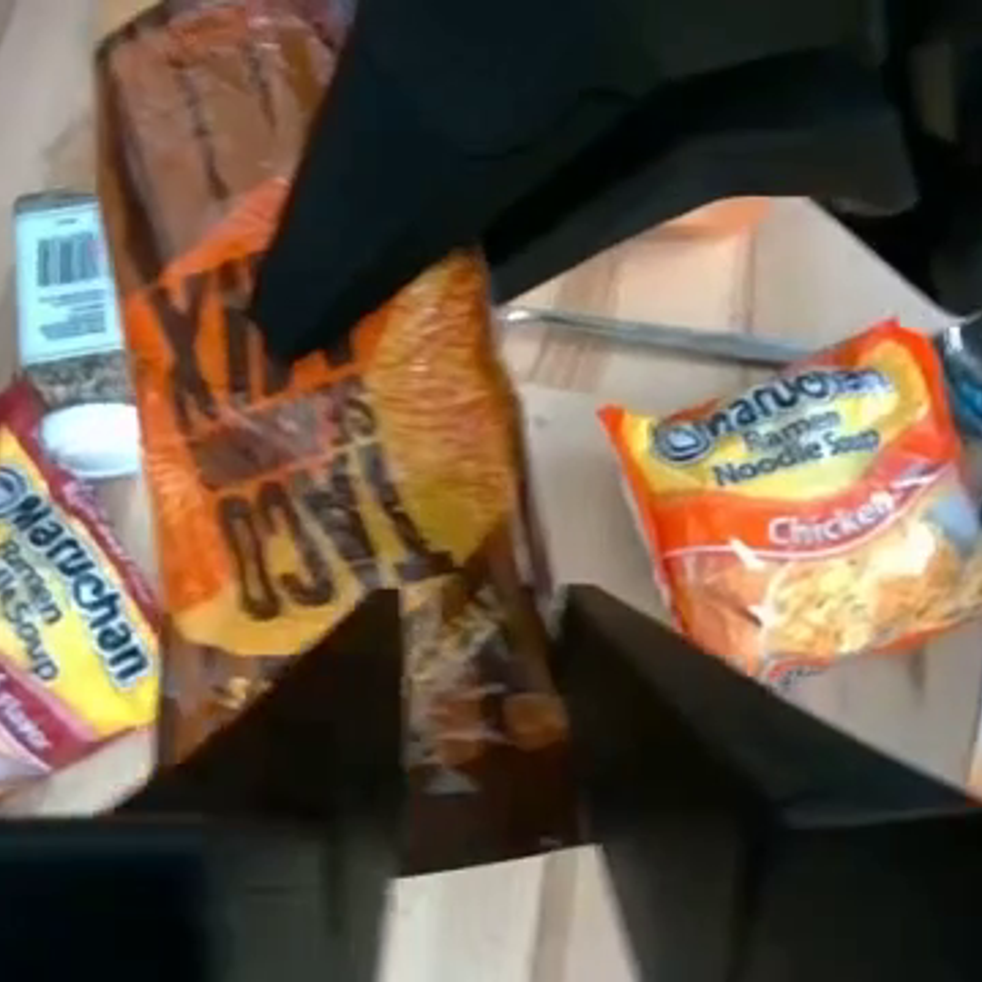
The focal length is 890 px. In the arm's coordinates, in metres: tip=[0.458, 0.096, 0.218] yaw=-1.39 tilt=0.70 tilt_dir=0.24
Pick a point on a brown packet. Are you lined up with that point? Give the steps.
Brown packet: at (331, 462)
Spot straight below the gripper: (501, 634)
Offset right in the image ~ -0.021 m
Offset up in the image ~ 0.019 m
Image right, in the arm's axes = (cos(yaw), sin(yaw)) = (cos(-1.39), sin(-1.39)) = (0.180, -0.984)
Image up, in the arm's axes = (-sin(yaw), cos(yaw)) = (0.984, 0.180)
Move = offset right * image right + offset up * image up = -0.021 * (0.180, -0.984) + 0.019 * (0.984, 0.180) = (0.015, 0.024) m
Goal = tip + move = (0.458, 0.096) + (0.015, 0.024) = (0.473, 0.120) m
Distance to move = sqrt(0.015**2 + 0.024**2) = 0.028 m
Lined up (within 0.02 m)? 0.028 >= 0.02, so no
